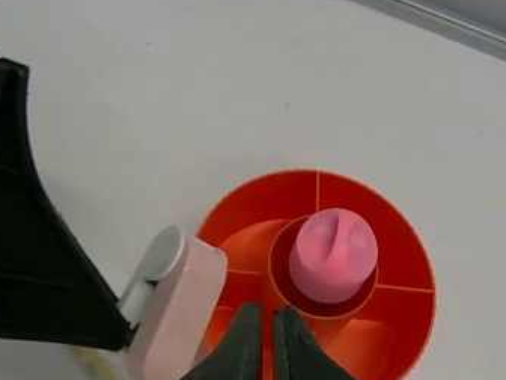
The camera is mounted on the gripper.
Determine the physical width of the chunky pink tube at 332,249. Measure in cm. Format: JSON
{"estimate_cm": 4.3}
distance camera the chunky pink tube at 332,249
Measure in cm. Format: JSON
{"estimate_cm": 28.9}
